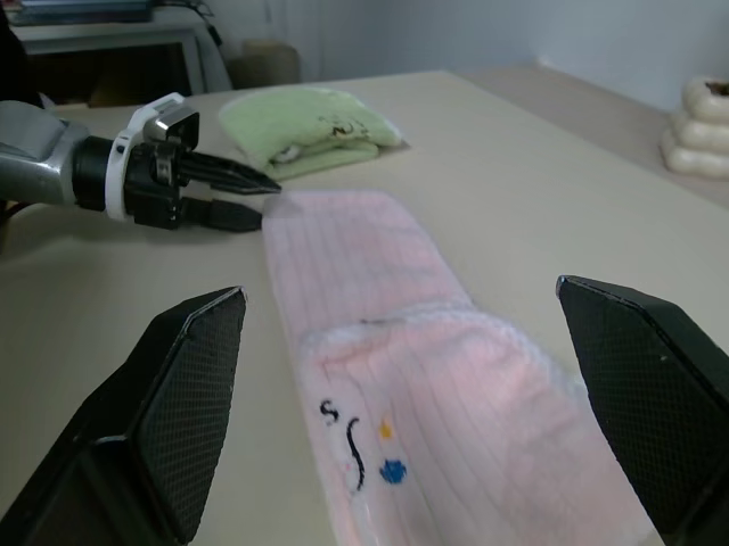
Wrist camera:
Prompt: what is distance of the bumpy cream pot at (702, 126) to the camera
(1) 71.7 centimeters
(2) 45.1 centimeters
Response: (2) 45.1 centimeters

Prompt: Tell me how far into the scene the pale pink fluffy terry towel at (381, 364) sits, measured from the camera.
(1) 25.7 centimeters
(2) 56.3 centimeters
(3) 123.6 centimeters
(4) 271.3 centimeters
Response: (1) 25.7 centimeters

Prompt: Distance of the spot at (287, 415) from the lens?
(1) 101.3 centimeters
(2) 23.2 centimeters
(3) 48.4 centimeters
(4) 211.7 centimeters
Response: (2) 23.2 centimeters

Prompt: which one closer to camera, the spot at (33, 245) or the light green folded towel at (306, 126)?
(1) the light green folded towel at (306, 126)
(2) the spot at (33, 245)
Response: (2) the spot at (33, 245)

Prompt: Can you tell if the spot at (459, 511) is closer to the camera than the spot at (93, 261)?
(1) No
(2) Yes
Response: (2) Yes

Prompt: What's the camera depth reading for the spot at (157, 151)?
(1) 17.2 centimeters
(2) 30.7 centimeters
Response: (2) 30.7 centimeters

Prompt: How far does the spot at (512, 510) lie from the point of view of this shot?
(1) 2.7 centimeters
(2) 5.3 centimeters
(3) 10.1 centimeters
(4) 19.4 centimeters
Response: (4) 19.4 centimeters

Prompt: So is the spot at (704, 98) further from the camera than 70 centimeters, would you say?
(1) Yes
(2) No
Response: (2) No

